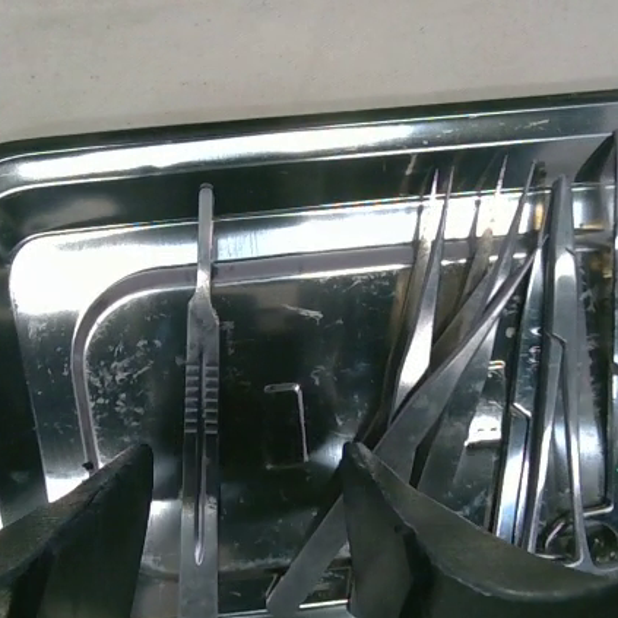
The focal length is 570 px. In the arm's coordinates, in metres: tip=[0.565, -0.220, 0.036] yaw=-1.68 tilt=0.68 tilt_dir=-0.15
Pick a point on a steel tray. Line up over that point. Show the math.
Steel tray: at (47, 252)
Going straight down, the gripper lands at: (248, 432)
Gap right in the picture ≈ -0.054 m
Gap up in the picture ≈ 0.050 m
Picture right, in the arm's axes = (cos(yaw), sin(yaw)) = (cos(-1.68), sin(-1.68)) = (-0.109, -0.994)
Picture up, in the arm's axes = (-sin(yaw), cos(yaw)) = (0.994, -0.109)
Move = gap right * picture right + gap up * picture up = -0.054 * (-0.109, -0.994) + 0.050 * (0.994, -0.109) = (0.056, 0.048) m
Goal = tip + move = (0.565, -0.220) + (0.056, 0.048) = (0.621, -0.172) m
Distance to move = sqrt(0.056^2 + 0.048^2) = 0.074 m
Lined up before the move (within 0.02 m)? 0.074 >= 0.02, so no
